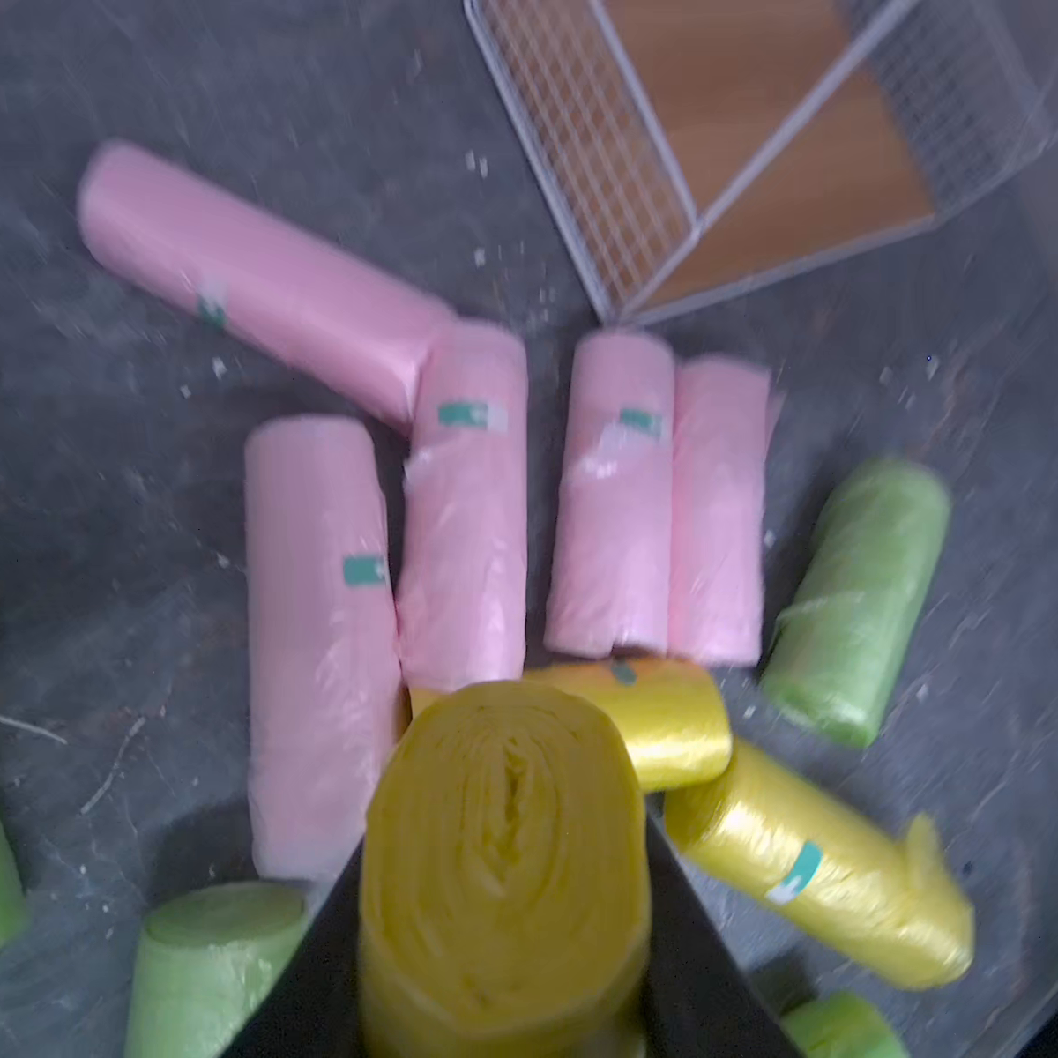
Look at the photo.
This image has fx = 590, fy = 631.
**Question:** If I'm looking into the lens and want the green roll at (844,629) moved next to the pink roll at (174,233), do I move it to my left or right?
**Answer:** right

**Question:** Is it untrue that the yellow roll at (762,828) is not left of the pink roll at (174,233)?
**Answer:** no

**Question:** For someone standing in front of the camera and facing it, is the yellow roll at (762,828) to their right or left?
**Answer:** left

